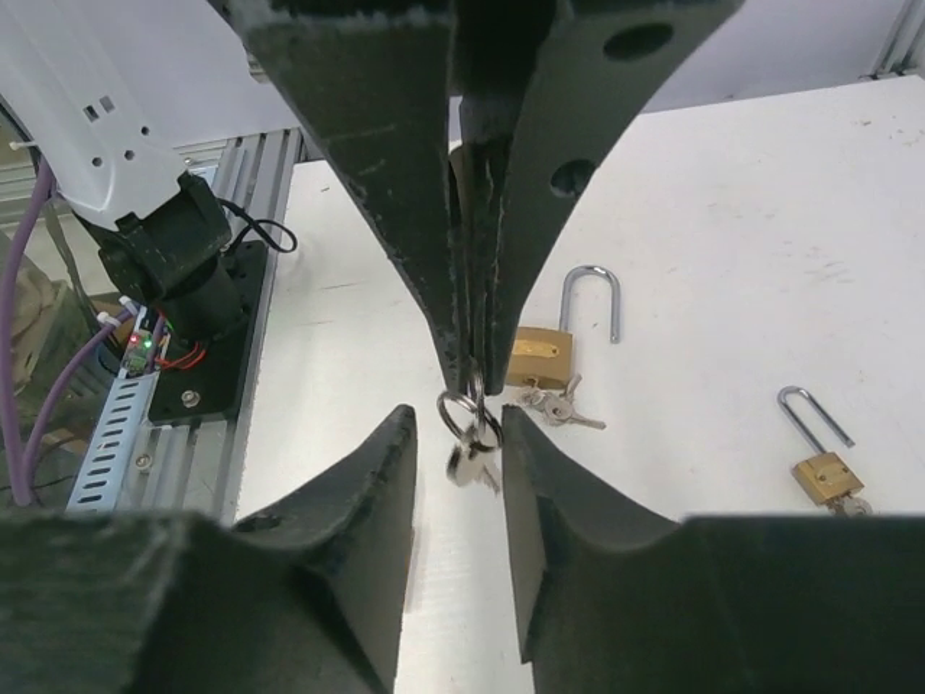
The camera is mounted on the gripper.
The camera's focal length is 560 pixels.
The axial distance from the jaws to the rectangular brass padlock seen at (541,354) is 17.9 centimeters.
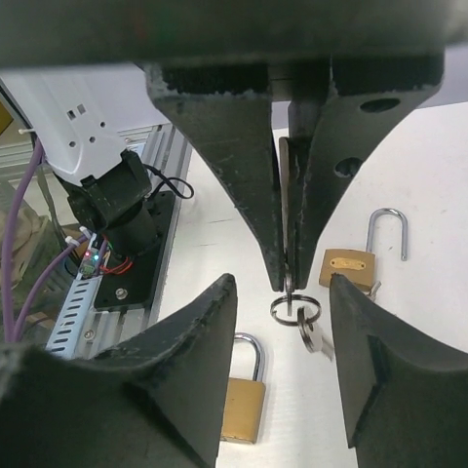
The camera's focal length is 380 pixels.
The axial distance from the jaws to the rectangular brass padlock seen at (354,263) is 16.1 centimeters.
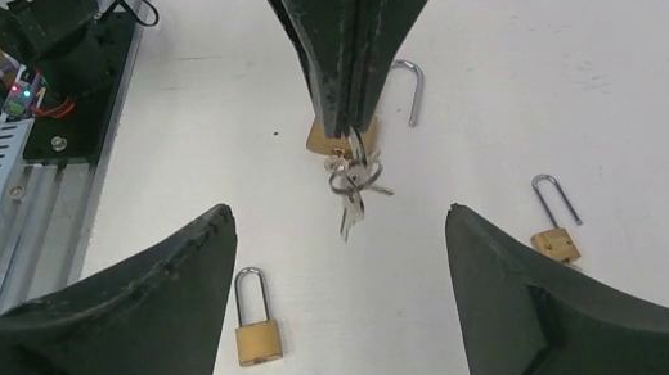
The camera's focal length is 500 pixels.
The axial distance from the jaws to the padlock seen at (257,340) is 4.4 centimeters.
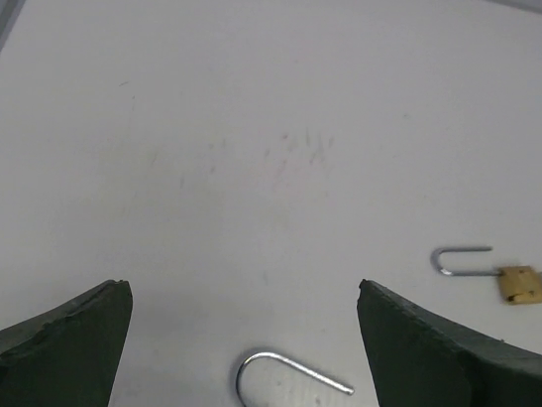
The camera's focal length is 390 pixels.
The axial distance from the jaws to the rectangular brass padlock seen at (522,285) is 8.4 centimeters.
